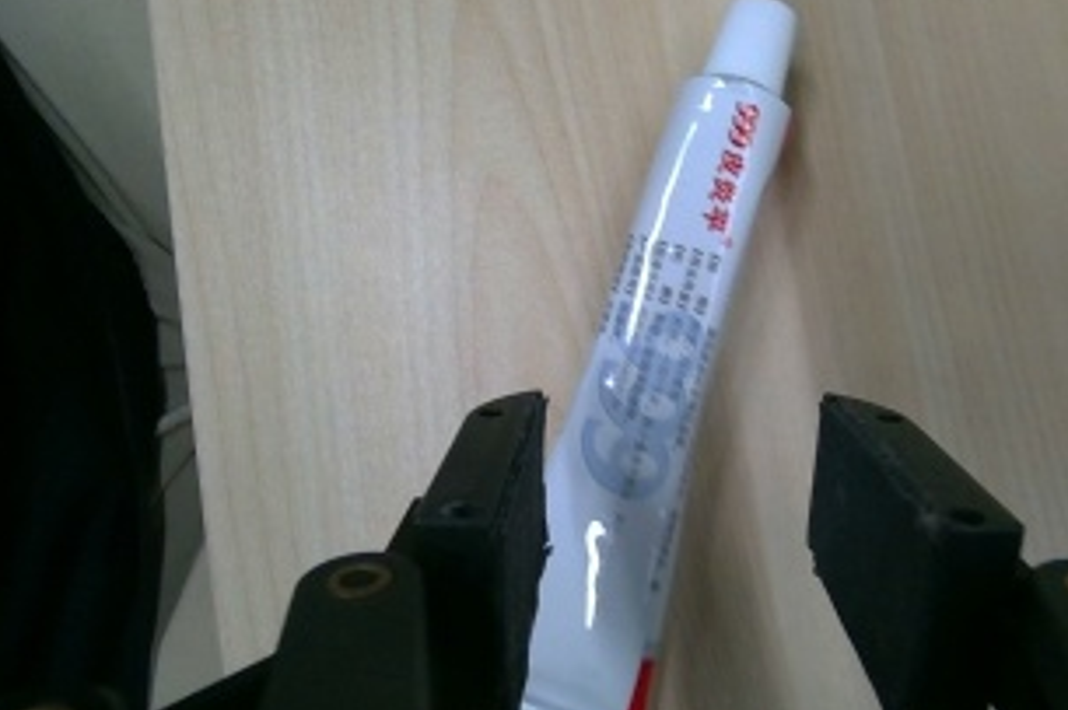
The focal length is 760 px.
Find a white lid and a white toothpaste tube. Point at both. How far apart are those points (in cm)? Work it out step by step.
White lid: pixel (758, 33), depth: about 13.2 cm
White toothpaste tube: pixel (618, 459), depth: about 12.8 cm
Gap across the image: about 7.8 cm
Depth gap = 13.2 - 12.8 = 0.4 cm
Distance = sqrt(gap across the image^2 + depth gap^2) = sqrt(7.8^2 + 0.4^2) = 7.8 cm
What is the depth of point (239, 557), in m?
0.149
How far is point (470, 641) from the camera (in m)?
0.074
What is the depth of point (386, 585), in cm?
6.8
